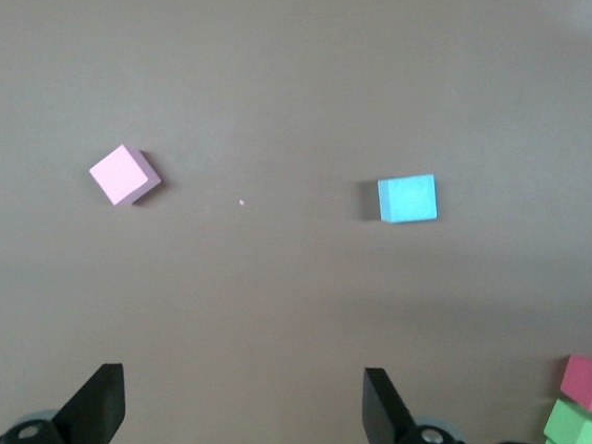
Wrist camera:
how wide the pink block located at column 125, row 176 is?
0.074 metres
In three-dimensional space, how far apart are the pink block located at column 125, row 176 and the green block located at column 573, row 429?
0.744 metres
